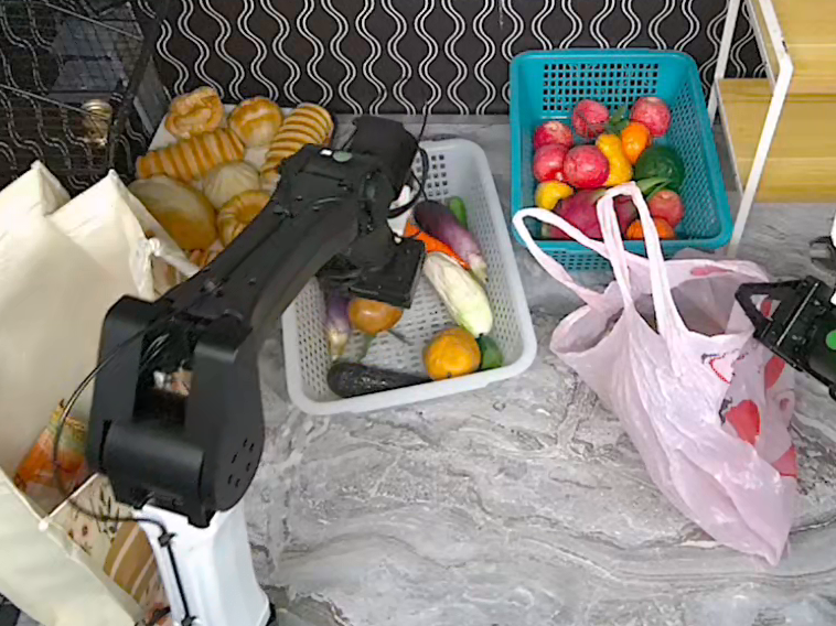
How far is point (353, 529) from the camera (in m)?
0.860
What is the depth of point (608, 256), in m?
0.785
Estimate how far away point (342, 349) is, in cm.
97.3
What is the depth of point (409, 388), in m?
0.848
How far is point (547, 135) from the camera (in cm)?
115.3
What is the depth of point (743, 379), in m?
0.783
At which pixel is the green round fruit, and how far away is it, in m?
(657, 165), 1.095 m
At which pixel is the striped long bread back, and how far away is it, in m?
(185, 158), 1.132 m
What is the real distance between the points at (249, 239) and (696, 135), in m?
0.681
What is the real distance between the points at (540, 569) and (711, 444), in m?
0.241
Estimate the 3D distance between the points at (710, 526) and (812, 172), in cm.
40.0
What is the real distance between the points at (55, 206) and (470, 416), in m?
0.478
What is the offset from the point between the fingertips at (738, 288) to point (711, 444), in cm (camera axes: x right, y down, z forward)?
-2.6, 13.7, -1.1
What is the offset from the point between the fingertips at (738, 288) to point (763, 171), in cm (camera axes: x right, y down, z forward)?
7.0, -11.2, 15.6
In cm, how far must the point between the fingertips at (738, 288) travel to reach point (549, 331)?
22.8
